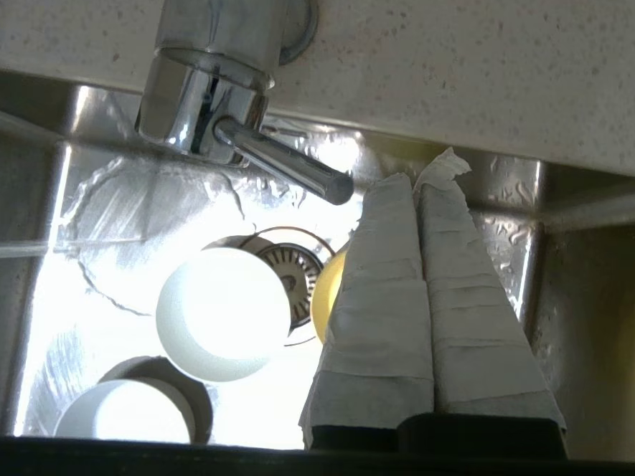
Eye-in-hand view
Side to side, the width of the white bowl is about 0.121 meters.
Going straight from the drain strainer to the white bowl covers 0.079 meters.
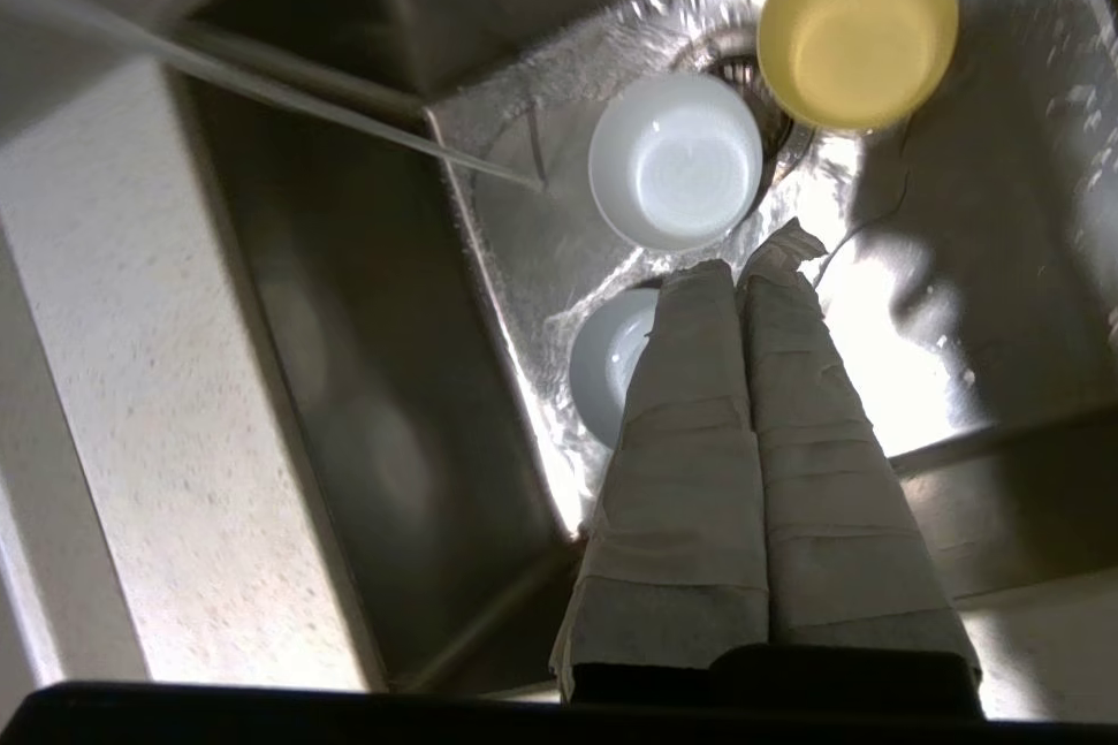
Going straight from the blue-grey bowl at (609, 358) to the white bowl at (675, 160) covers 0.152 meters.
